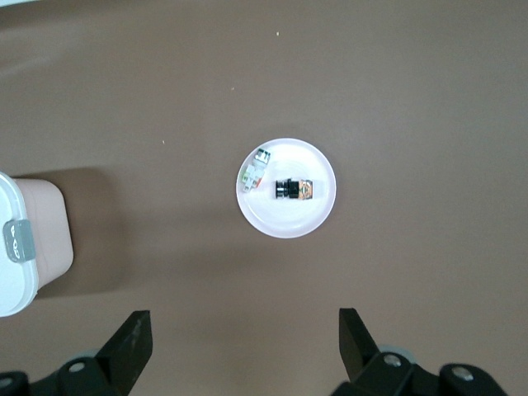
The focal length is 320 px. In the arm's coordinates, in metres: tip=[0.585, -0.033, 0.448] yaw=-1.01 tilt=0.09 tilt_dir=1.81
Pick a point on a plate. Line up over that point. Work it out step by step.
Plate: pixel (281, 218)
Spot straight below the gripper: (279, 210)
Error right in the image ≈ 0.005 m
Error up in the image ≈ -0.015 m
Image right, in the arm's axes = (cos(yaw), sin(yaw)) = (cos(-1.01), sin(-1.01)) = (0.532, -0.847)
Image up, in the arm's axes = (-sin(yaw), cos(yaw)) = (0.847, 0.532)
Move = error right × image right + error up × image up = 0.005 × (0.532, -0.847) + (-0.015) × (0.847, 0.532) = (-0.010, -0.012) m
Target = tip + move = (0.585, -0.033) + (-0.010, -0.012) = (0.575, -0.045) m
Distance to move = √((-0.010)² + (-0.012)²) = 0.016 m
Lined up before moving (within 0.02 m)? 0.016 < 0.02, so yes
